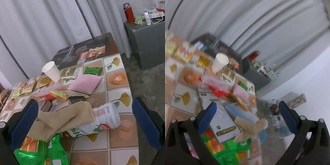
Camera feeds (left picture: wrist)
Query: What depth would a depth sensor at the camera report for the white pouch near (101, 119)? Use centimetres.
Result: 24.2 centimetres
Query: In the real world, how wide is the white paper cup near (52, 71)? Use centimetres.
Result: 6.0 centimetres
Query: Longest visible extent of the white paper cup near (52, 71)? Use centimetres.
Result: 10.3 centimetres
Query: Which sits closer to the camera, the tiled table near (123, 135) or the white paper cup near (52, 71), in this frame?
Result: the tiled table
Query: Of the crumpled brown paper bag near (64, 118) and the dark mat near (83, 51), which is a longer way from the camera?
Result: the dark mat
